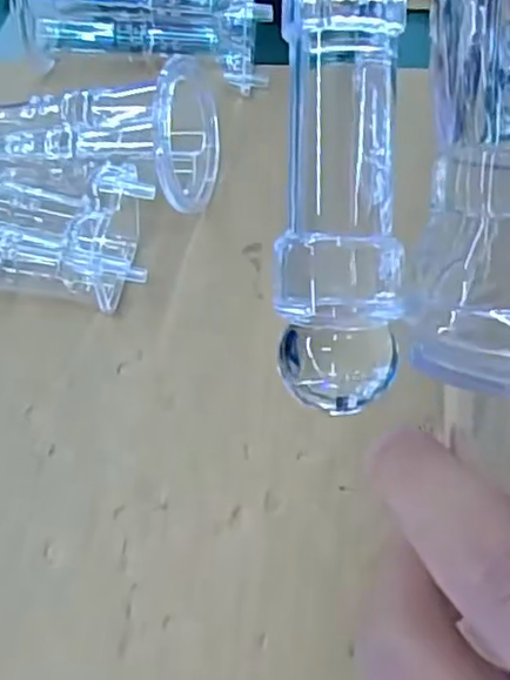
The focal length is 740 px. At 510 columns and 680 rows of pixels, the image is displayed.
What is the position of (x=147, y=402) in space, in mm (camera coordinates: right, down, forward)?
(-43, 24, 306)

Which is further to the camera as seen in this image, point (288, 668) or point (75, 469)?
point (75, 469)

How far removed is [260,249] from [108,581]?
15.4cm

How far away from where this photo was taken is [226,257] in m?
0.341

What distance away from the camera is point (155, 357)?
1.045ft

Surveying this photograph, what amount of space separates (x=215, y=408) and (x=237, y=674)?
0.095m

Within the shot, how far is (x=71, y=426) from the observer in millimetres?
305

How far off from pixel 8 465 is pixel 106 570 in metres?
0.059

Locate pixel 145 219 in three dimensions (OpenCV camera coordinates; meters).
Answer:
(-0.052, -0.058, 0.350)

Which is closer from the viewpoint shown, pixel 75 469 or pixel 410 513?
pixel 410 513

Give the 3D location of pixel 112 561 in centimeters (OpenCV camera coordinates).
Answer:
(-5.0, 7.7, 27.5)

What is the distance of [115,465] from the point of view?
0.964 ft

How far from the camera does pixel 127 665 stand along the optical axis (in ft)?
0.841

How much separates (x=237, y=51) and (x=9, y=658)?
0.984ft

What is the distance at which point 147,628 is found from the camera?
262 millimetres

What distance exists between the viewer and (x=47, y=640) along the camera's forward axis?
0.863 feet

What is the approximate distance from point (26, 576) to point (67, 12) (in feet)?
0.937

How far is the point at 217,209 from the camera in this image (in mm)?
351

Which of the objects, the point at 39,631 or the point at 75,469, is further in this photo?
the point at 75,469

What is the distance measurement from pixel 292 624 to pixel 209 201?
189mm

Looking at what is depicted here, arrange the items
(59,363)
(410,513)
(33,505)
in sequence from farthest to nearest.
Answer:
1. (59,363)
2. (33,505)
3. (410,513)

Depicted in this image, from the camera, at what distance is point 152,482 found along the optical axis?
0.947ft

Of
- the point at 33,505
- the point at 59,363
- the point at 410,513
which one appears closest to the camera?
the point at 410,513
